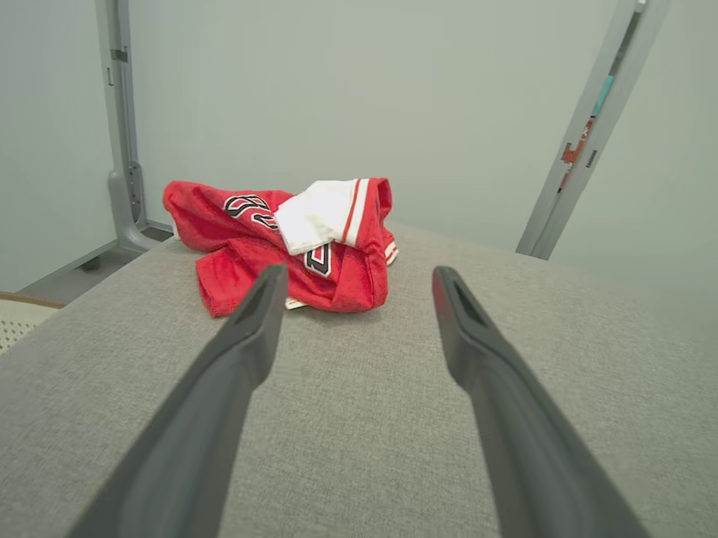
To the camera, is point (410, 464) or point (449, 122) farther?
point (449, 122)

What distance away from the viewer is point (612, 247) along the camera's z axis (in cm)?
78.6

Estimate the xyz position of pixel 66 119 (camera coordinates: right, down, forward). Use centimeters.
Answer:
(-55.3, -28.4, 64.8)

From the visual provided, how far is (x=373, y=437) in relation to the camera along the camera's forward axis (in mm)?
230

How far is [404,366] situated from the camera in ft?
0.915

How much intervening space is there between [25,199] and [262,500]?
0.723 meters

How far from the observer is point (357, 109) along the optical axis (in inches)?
29.86

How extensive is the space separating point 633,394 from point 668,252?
0.653 metres

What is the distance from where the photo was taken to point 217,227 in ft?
1.162

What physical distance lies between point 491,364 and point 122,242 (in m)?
0.991

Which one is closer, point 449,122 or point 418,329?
point 418,329

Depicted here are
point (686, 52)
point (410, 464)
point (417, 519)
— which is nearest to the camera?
point (417, 519)

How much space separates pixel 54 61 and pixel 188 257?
0.561 m

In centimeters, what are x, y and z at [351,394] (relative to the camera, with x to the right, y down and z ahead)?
(-0.5, 8.5, 25.2)

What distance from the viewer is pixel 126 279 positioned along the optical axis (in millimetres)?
331

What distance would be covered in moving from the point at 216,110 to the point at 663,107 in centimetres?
90.3

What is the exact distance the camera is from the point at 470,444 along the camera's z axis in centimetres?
23.6

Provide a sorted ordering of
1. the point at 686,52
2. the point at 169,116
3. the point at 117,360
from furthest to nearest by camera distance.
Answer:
the point at 169,116 > the point at 686,52 > the point at 117,360

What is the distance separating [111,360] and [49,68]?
0.657 meters

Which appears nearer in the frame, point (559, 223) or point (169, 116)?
point (559, 223)

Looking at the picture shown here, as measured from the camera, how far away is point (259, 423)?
8.86 inches

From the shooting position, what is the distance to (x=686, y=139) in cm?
67.0

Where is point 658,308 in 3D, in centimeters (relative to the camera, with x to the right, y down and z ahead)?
(36.1, 4.7, 44.3)
